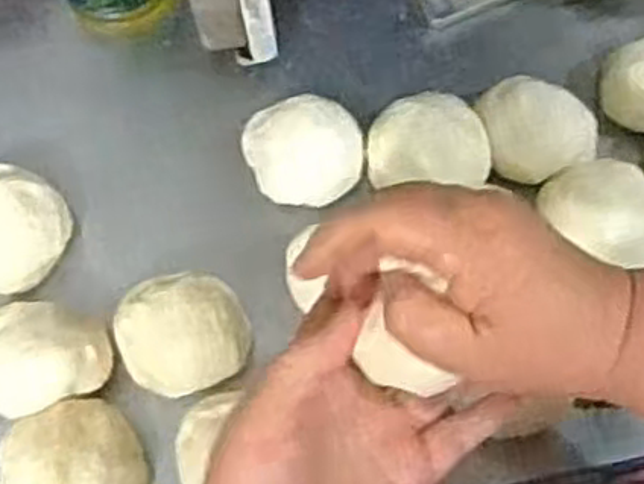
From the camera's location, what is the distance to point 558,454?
558mm

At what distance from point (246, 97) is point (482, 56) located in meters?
0.155

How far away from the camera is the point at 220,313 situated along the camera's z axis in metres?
0.545

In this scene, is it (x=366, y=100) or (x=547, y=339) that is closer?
(x=547, y=339)

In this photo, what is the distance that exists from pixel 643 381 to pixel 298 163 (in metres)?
0.280

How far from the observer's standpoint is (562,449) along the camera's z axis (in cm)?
55.7

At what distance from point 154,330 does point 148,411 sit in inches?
2.38

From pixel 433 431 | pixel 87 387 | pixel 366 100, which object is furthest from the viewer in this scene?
pixel 366 100

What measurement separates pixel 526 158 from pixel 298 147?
13.4cm

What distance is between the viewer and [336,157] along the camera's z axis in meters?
0.582

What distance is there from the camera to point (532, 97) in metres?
0.579

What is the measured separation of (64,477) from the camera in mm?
516

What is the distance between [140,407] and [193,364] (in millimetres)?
53

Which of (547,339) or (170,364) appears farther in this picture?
(170,364)

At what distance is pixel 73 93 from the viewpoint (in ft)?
2.134

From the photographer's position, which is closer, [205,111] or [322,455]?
[322,455]

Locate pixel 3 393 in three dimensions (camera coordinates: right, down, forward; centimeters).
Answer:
(-16.8, 8.0, 54.5)

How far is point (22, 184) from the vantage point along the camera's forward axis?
56.8cm

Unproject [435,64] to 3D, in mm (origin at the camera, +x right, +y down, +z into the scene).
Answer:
(71, -112, 621)

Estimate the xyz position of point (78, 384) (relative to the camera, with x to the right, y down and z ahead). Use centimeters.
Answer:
(-12.9, 7.5, 54.3)

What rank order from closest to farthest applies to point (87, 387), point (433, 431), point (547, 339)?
point (547, 339), point (433, 431), point (87, 387)

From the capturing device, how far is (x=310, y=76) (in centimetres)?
62.5

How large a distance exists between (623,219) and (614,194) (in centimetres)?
1.5
